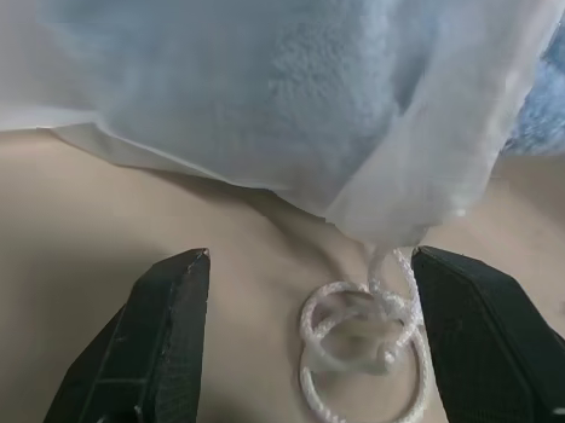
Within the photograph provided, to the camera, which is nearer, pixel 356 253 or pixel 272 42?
pixel 272 42

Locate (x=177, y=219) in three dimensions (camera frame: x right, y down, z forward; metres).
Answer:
(-0.028, 0.002, 0.126)

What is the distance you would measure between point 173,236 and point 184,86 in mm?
38

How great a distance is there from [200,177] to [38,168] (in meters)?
0.043

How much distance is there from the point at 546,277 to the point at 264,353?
9.2 cm

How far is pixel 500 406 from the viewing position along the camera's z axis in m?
0.065

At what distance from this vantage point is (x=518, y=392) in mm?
61

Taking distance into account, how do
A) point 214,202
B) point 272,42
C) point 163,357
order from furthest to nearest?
point 214,202 > point 272,42 > point 163,357

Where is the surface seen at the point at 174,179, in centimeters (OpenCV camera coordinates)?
(-3.0, -0.9, 13.4)

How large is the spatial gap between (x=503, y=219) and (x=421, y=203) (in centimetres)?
7.2

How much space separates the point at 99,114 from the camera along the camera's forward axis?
0.126 metres

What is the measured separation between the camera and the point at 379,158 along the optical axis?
10.0cm

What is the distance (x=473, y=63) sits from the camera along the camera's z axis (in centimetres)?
8.3

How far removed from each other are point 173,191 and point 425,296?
71mm

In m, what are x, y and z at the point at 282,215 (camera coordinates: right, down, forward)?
(0.000, 0.001, 0.136)

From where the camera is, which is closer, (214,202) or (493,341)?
(493,341)

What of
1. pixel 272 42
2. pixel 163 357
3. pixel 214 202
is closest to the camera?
pixel 163 357

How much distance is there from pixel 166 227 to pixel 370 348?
60mm

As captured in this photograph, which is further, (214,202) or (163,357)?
(214,202)

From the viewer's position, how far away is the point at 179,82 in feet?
0.363

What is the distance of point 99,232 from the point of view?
0.388 ft

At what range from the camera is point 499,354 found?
0.066m

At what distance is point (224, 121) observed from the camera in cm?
11.3
